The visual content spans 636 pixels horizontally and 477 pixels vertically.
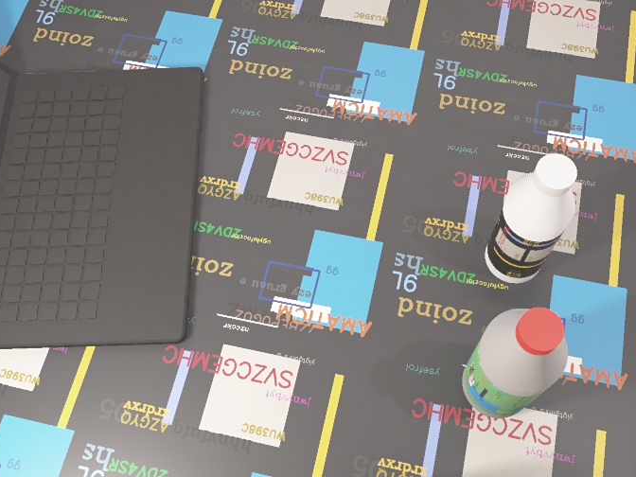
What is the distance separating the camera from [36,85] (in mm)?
779

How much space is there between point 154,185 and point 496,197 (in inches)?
13.74

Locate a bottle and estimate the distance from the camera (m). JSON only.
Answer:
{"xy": [515, 362], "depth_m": 0.482}

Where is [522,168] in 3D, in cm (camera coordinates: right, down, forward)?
(21.2, -7.2, 70.8)

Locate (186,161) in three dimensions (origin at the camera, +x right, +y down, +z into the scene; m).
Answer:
(-0.136, -0.080, 0.727)

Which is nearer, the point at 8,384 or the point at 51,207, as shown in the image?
the point at 8,384

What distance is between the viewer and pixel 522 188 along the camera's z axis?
0.542 meters

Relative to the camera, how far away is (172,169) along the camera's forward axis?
2.378ft

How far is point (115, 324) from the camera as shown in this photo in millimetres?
664

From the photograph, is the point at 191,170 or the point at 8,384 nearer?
the point at 8,384

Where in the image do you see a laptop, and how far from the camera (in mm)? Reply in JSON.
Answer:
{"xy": [57, 202], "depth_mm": 720}

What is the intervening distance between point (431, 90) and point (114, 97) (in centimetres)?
34.5

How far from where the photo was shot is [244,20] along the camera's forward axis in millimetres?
809

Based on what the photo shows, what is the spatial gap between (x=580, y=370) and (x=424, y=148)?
271 millimetres

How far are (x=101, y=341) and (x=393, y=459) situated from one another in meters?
0.290

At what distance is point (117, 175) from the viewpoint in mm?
727

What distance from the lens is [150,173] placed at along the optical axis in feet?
2.378

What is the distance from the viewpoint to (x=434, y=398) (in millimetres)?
625
